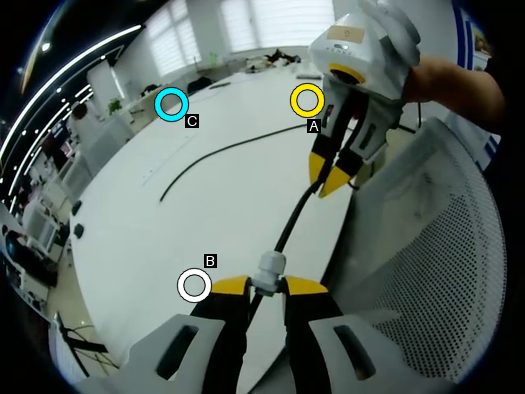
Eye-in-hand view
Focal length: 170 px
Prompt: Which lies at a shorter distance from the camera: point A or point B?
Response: Point B

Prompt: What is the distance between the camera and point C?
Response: 235.5 centimeters

